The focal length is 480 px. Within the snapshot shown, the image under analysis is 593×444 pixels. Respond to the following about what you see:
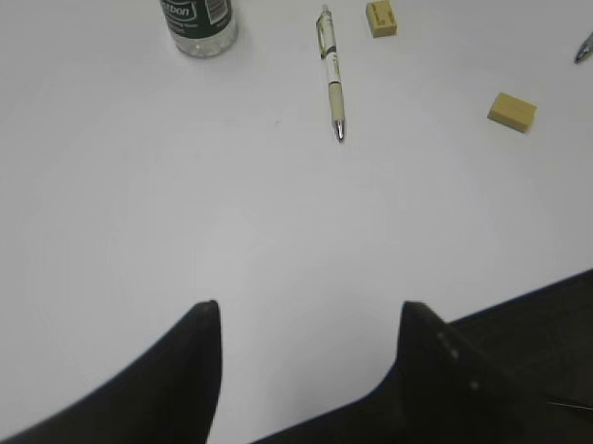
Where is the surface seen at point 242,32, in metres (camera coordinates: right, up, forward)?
(-0.050, 0.174, 0.436)

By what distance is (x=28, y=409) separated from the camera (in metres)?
0.309

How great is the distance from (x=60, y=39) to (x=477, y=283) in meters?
0.413

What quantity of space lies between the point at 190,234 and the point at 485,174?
231 millimetres

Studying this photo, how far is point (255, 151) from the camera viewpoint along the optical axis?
0.384 metres

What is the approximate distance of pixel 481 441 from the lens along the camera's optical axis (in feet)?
0.230

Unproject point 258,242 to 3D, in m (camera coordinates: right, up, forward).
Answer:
(-0.028, -0.015, 0.352)

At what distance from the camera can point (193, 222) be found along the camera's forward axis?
1.178ft

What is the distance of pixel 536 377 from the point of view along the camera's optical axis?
37.50 inches

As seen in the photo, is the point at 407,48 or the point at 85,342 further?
the point at 407,48

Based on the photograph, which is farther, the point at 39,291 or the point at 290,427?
the point at 39,291

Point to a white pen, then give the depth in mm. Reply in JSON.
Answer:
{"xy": [331, 74], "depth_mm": 405}

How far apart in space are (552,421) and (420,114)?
13.86 inches

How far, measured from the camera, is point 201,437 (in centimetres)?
10.4

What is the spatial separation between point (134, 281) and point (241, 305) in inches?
3.10

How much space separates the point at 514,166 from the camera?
374 mm

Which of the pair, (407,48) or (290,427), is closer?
(290,427)

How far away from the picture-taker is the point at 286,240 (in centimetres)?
35.2
